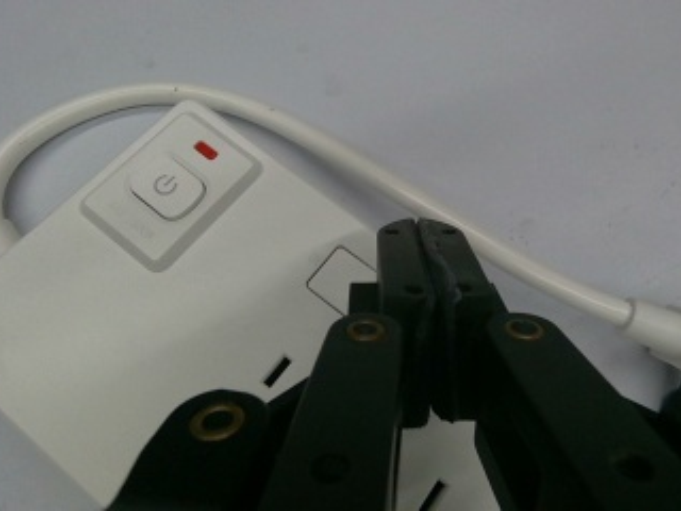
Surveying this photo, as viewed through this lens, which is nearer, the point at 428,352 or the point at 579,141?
the point at 428,352

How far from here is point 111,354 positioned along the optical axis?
4.32 inches

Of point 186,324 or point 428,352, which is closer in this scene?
point 428,352

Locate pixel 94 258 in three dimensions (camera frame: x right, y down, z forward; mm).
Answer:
(-59, 1, 117)

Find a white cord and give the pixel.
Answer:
(360, 177)

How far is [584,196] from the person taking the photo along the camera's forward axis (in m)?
0.144

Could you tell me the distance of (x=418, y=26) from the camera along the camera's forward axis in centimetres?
17.0

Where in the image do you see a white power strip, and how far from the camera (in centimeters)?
(135, 328), 11.1 centimeters

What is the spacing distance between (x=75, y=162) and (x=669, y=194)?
7.64 inches

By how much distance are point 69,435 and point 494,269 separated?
11.6 centimetres

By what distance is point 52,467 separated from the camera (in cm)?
12.5

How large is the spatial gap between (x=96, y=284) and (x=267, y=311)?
41 millimetres

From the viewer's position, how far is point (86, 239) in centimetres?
11.9

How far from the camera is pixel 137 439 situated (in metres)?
0.104

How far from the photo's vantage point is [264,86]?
0.531 ft

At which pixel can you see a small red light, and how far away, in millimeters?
[205,152], 124 millimeters

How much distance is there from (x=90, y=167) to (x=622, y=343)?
17.4 cm

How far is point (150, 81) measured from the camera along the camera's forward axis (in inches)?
6.15

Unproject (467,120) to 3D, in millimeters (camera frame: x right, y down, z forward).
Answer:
(44, -47, 156)

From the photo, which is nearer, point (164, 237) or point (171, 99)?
point (164, 237)
